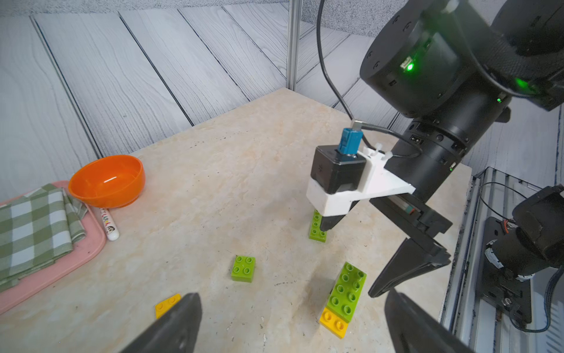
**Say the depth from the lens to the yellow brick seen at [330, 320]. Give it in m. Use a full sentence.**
The yellow brick seen at [330, 320] has a depth from the camera of 0.226m.

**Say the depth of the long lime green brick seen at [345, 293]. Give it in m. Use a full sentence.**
The long lime green brick seen at [345, 293] has a depth from the camera of 0.244m.

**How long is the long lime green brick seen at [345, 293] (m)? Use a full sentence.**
Taking its longest dimension, the long lime green brick seen at [345, 293] measures about 0.062m.

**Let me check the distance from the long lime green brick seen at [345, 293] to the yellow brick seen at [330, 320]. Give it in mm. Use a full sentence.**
Between the long lime green brick seen at [345, 293] and the yellow brick seen at [330, 320], the distance is 35mm.

